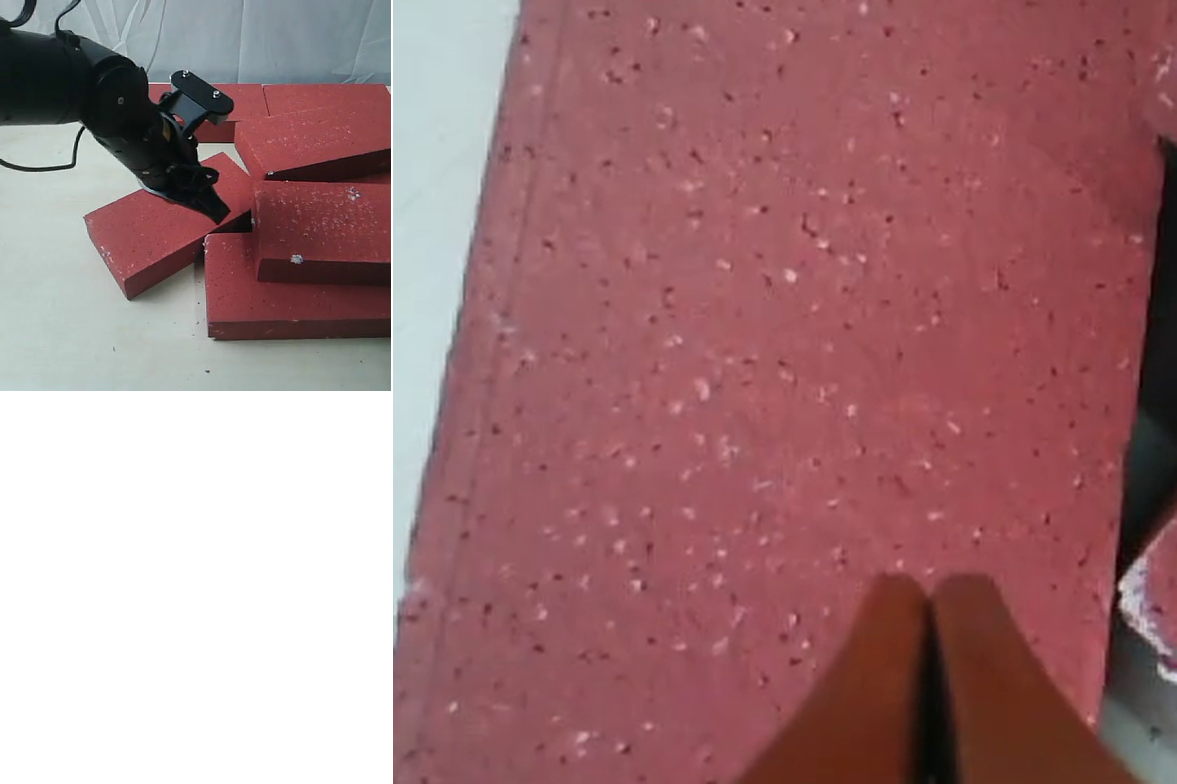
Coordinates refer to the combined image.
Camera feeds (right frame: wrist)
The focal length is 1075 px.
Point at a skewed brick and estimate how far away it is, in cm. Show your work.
Pixel: (790, 336)
Endpoints: (447, 387), (1121, 465)
Apparent size = sqrt((1121 - 447)^2 + (465 - 387)^2) = 678 px
Actual size ≈ 11.7 cm
Depth = focal length * actual size / apparent size = 1075 * 11.7 / 678 = 18.6 cm
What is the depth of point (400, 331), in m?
0.24
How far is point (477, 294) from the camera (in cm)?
19.0
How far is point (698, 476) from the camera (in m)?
0.18
